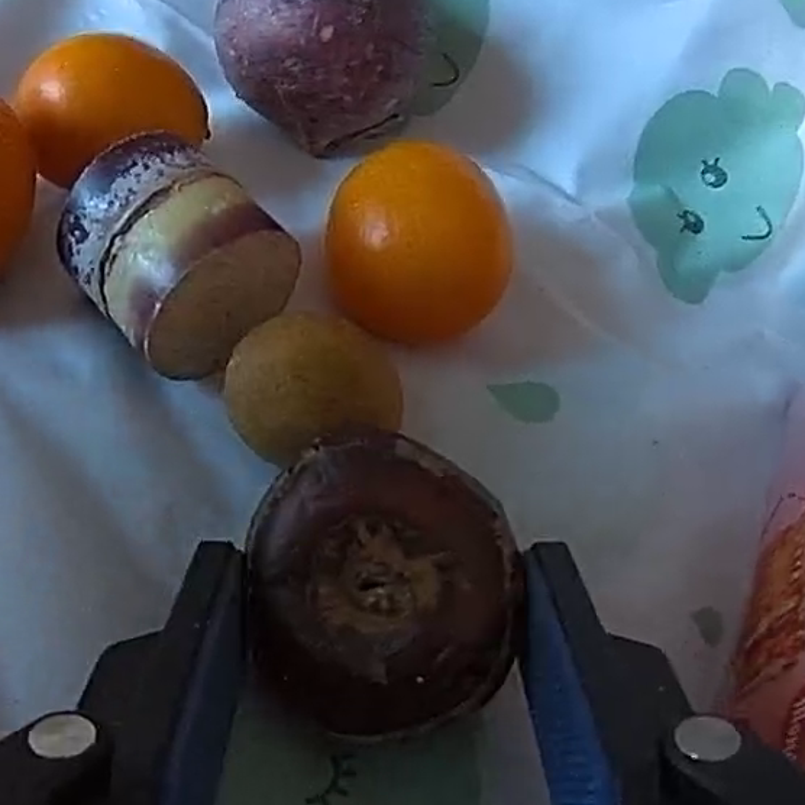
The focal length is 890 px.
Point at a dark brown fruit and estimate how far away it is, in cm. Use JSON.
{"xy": [384, 592], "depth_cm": 11.0}
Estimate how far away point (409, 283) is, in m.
0.160
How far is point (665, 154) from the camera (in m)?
0.216
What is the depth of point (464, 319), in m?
0.164
